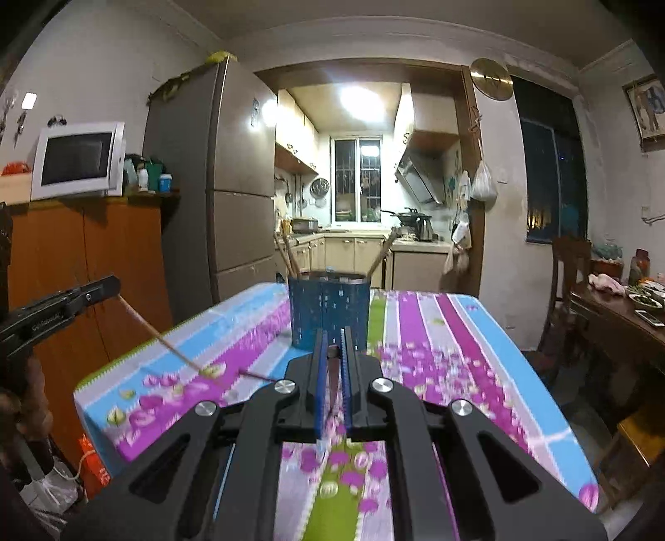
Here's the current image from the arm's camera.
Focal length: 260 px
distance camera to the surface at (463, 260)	152.1 cm
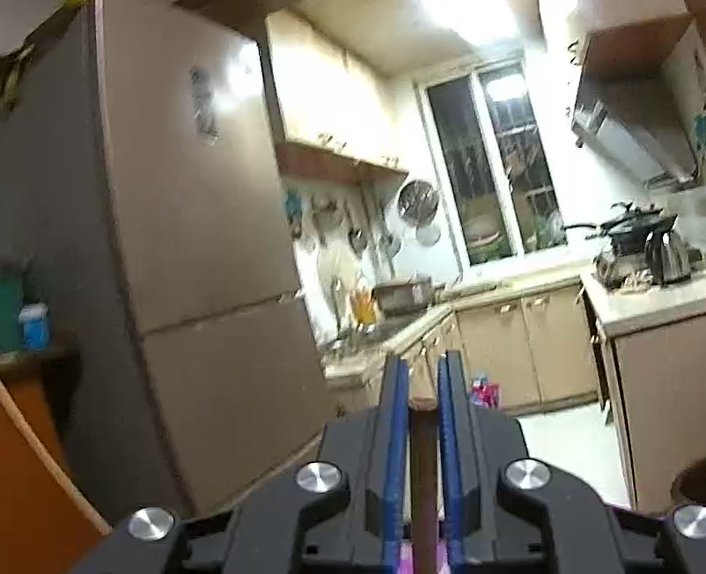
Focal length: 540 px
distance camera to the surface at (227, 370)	107.9 cm
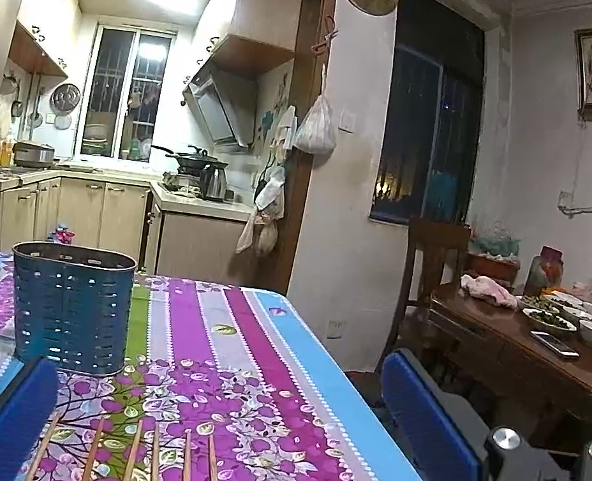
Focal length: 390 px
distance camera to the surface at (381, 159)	190.0 cm
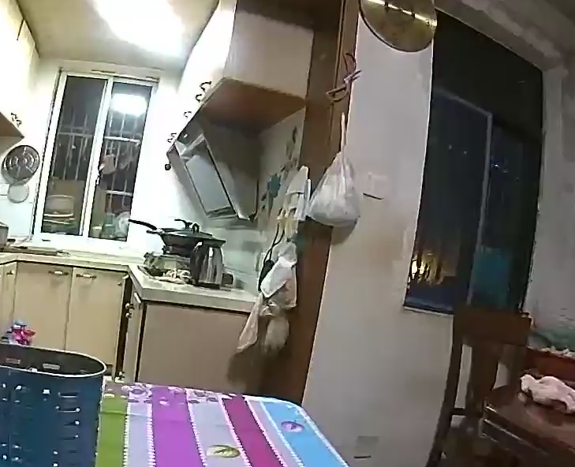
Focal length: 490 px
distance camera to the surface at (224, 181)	250.7 cm
